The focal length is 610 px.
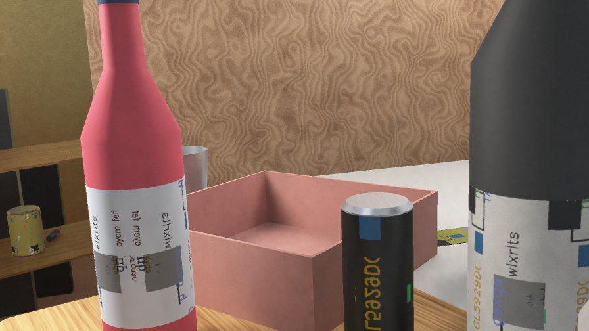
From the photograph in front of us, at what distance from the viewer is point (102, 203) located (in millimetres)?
455

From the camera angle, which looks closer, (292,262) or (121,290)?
(121,290)

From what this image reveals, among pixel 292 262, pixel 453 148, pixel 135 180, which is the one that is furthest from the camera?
pixel 453 148

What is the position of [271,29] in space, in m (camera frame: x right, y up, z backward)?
(-0.041, 0.237, -1.071)

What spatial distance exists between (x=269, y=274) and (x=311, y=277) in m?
0.045

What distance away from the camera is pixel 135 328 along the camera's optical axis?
47.1 centimetres

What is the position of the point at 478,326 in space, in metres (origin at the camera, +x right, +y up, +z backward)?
(0.120, -0.106, -0.401)

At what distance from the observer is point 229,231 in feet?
2.612

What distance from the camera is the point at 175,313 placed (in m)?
0.481

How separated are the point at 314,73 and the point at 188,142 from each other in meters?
0.257

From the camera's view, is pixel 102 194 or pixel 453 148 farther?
pixel 453 148

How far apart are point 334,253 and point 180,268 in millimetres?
134

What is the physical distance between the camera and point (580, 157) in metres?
0.347

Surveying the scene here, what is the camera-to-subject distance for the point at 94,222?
0.465 meters

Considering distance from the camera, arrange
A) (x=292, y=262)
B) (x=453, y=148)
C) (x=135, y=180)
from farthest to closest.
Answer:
1. (x=453, y=148)
2. (x=292, y=262)
3. (x=135, y=180)

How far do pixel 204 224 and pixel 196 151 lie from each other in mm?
129

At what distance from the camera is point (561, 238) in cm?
35.6

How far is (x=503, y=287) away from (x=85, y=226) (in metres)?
1.489

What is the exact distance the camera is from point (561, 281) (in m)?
0.362

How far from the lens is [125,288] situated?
18.29 inches

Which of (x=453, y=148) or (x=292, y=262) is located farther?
(x=453, y=148)

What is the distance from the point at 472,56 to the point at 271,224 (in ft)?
1.923

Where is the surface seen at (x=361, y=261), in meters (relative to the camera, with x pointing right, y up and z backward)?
(0.048, -0.069, -0.437)
